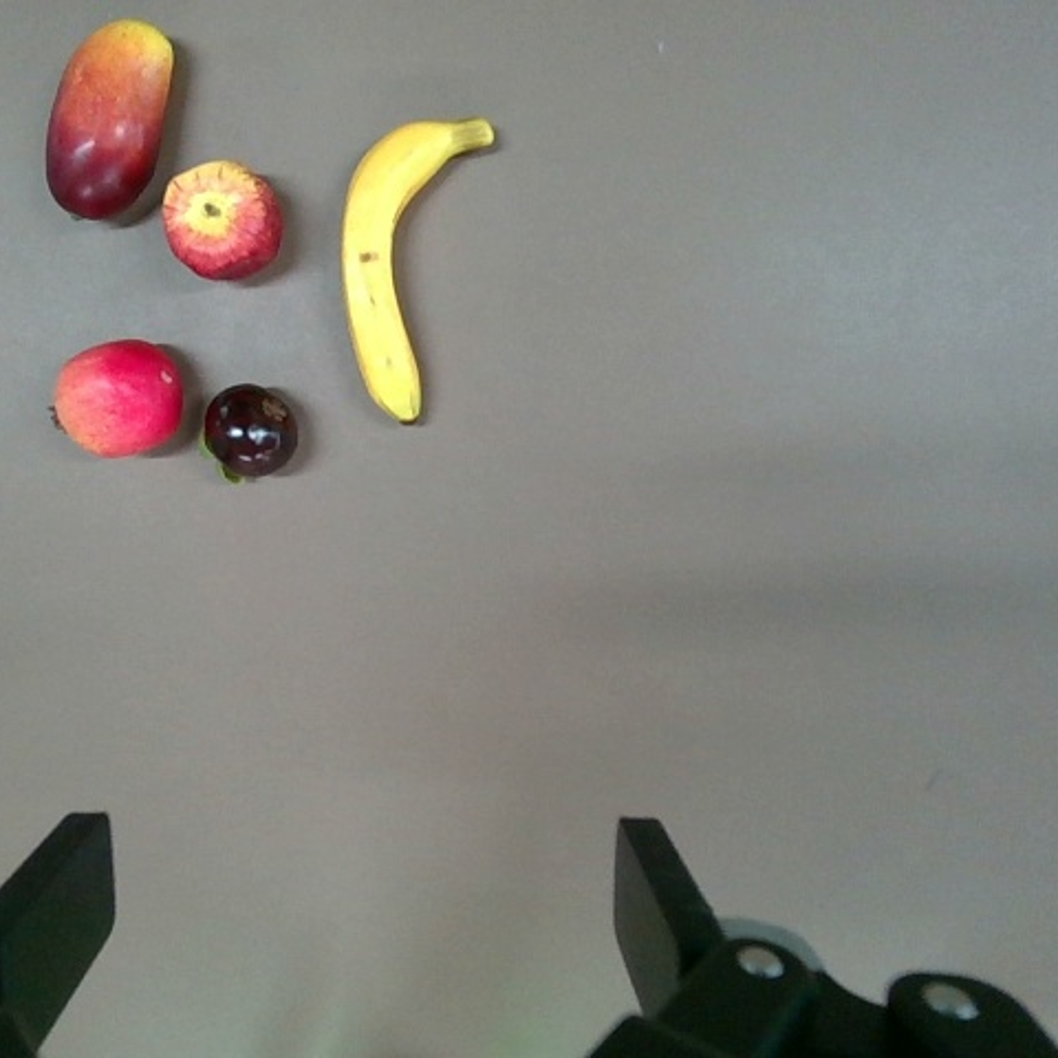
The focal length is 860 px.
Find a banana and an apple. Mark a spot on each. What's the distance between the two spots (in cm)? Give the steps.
Banana: pixel (402, 164), depth ≈ 51.7 cm
Apple: pixel (221, 210), depth ≈ 50.1 cm
Difference across the image ≈ 11.2 cm
Depth difference = 51.7 - 50.1 = 1.6 cm
Distance = √(difference across the image² + depth difference²) = √(11.2² + 1.6²) = 11.3 cm
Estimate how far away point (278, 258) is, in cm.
56.6
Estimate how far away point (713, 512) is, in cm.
57.5
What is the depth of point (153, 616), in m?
0.620
